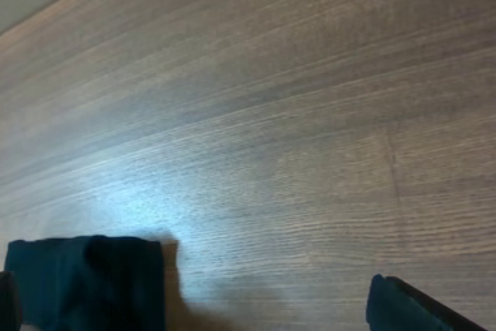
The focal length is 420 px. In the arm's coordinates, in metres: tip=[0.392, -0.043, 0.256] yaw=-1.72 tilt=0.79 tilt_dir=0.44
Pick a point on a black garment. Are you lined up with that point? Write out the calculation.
Black garment: pixel (90, 278)
Where the gripper would land if lowered vertically: (373, 247)
Offset right in the picture ≈ -0.258 m
Offset up in the picture ≈ -0.037 m
Picture right, in the arm's axes = (cos(yaw), sin(yaw)) = (cos(-1.72), sin(-1.72)) = (-0.149, -0.989)
Picture up, in the arm's axes = (-sin(yaw), cos(yaw)) = (0.989, -0.149)
Move = offset right * picture right + offset up * picture up = -0.258 * (-0.149, -0.989) + (-0.037) * (0.989, -0.149) = (0.002, 0.261) m
Goal = tip + move = (0.392, -0.043) + (0.002, 0.261) = (0.394, 0.218) m
Distance to move = sqrt(0.002^2 + 0.261^2) = 0.261 m
Lined up (within 0.02 m)? 0.261 >= 0.02, so no
